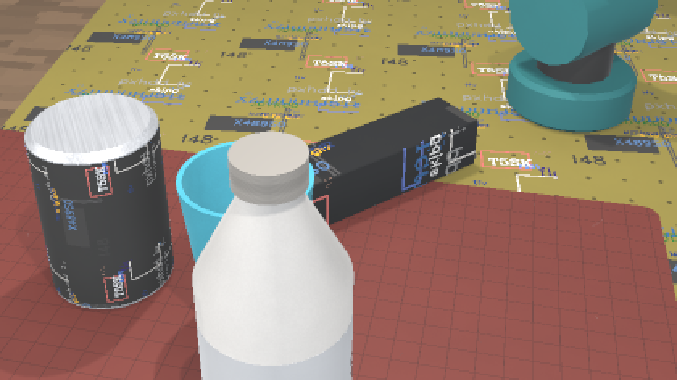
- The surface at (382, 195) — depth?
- approx. 60.3 cm
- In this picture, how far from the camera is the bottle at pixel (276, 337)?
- approx. 32.6 cm
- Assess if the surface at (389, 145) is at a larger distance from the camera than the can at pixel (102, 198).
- yes
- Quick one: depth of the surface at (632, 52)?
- approx. 80.8 cm
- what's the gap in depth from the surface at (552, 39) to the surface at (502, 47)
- approx. 15.7 cm
